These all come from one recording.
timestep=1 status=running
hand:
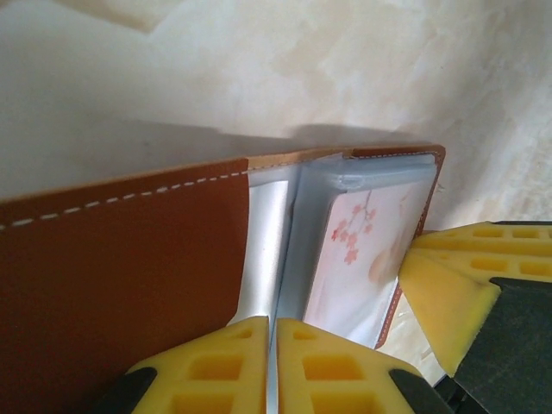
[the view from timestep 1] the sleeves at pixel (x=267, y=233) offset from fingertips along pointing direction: 0.6 cm.
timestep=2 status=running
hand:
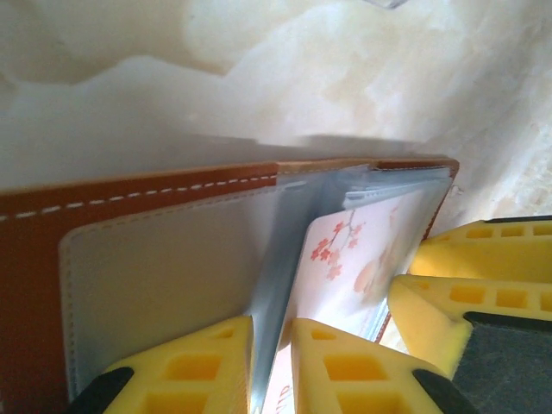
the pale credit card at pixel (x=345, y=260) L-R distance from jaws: 2.3 cm right.
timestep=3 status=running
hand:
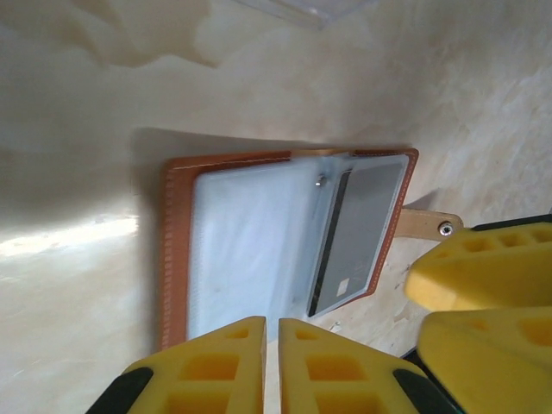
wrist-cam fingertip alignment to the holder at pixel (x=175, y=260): 3.4 cm left and 0.5 cm up.
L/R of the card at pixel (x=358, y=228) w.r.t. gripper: Right.
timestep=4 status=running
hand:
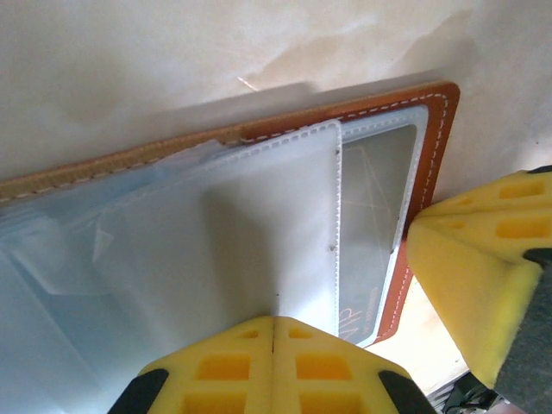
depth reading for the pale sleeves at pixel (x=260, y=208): 7.3 cm.
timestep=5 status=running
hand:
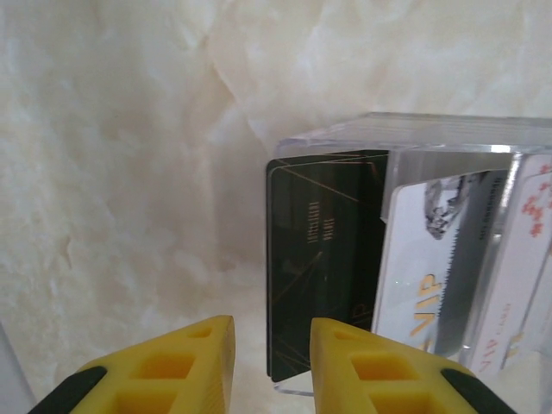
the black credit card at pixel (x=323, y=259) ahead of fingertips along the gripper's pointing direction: 2.8 cm.
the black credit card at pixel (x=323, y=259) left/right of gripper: Right.
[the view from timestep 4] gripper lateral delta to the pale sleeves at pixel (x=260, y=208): 0.3 cm left.
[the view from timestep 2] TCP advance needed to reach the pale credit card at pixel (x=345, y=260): 2.0 cm.
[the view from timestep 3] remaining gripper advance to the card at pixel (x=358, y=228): 9.2 cm.
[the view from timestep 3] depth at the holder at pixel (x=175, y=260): 11.7 cm.
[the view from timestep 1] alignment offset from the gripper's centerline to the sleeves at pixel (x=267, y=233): 0.1 cm left and 2.9 cm up.
